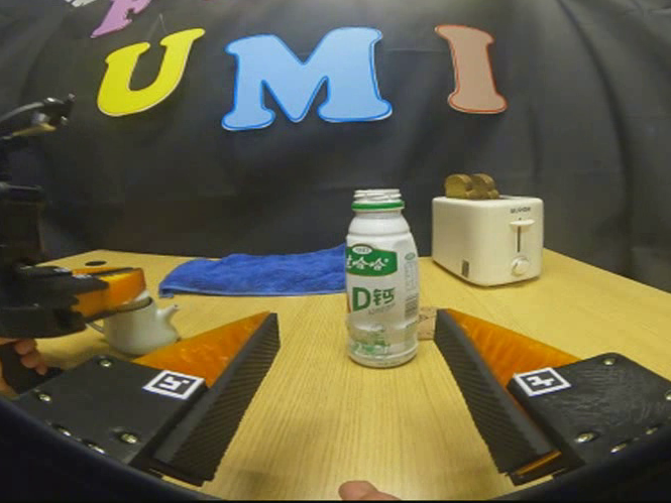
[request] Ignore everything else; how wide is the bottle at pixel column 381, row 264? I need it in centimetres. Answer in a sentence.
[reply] The breadth of the bottle at pixel column 381, row 264 is about 5.5 cm.
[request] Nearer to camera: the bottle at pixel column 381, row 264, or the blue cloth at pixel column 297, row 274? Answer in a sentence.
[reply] Depth-wise, of the bottle at pixel column 381, row 264 and the blue cloth at pixel column 297, row 274, the nearer is the bottle.
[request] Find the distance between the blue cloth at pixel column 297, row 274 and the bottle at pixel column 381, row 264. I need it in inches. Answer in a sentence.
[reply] The blue cloth at pixel column 297, row 274 and the bottle at pixel column 381, row 264 are 10.7 in apart.
